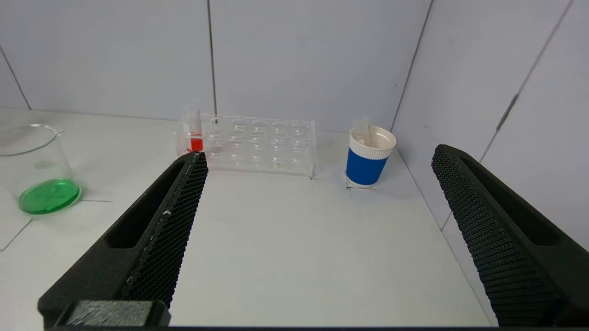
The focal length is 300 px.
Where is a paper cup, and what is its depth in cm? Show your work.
Location: (366, 157)
Endpoints: (348, 155), (387, 158)
Size in the image = √((387 - 348)² + (158 - 155)²) = 39 px
True size ≈ 6.4 cm
Distance = focal length · true size / size in the image = 300 · 6.4 / 39 = 49.2 cm
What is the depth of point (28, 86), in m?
0.62
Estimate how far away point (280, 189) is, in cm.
50.3
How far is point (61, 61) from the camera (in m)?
0.59
